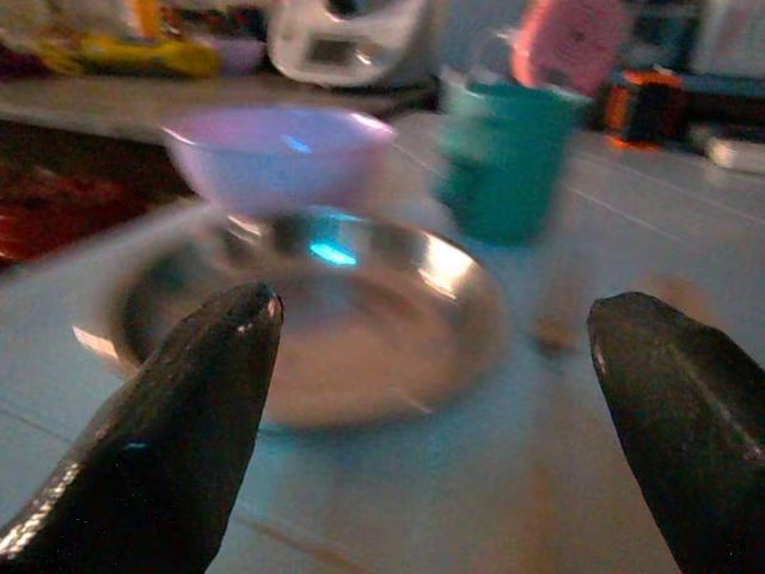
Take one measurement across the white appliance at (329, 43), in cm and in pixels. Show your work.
Real span ≈ 29.7 cm
Edge pixels: (269, 43), (434, 43)
Span in the image = 434 - 269 = 165 px
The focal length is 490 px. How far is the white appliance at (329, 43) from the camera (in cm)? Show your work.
Depth = focal length × real span / span in the image = 490 × 29.7 / 165 = 88.2 cm
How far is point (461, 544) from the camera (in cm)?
13.0
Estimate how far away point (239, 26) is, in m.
1.111
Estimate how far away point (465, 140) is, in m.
0.283
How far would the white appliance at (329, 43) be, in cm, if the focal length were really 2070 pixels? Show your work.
Depth = focal length × real span / span in the image = 2070 × 29.7 / 165 = 372.6 cm
